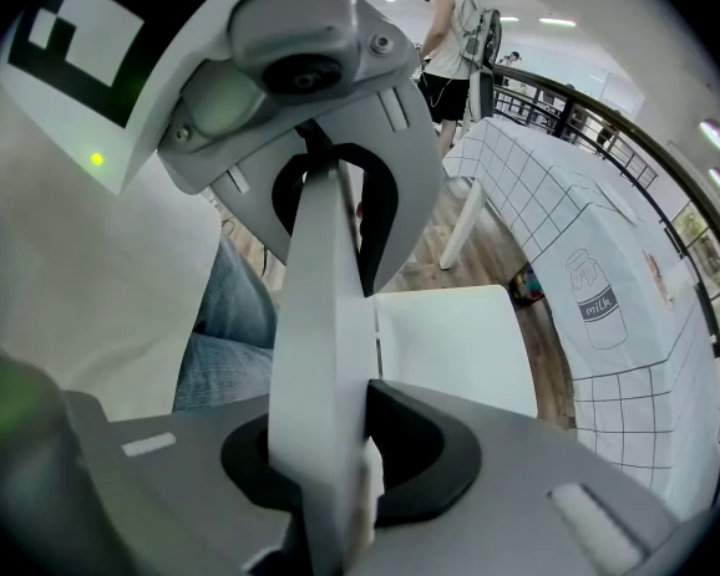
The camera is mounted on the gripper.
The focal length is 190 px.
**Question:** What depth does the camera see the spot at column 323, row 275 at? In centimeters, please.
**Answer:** around 6.7cm

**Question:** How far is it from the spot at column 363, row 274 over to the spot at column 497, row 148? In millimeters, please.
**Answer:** around 612mm

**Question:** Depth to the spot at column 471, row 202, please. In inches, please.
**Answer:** around 24.1in

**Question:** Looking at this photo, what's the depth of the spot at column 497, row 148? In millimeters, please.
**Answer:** around 389mm

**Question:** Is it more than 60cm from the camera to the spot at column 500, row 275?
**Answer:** yep

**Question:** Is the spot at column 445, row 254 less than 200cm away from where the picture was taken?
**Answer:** yep

